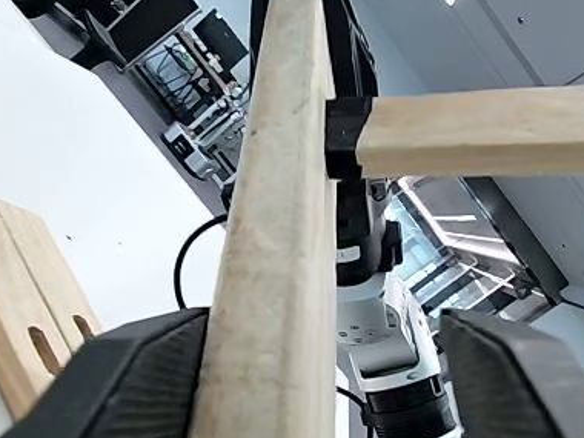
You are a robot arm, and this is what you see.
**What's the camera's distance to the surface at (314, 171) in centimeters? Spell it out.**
Eleven centimetres.

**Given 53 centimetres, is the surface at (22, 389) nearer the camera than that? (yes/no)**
Yes.

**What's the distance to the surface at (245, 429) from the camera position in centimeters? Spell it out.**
Seven centimetres.

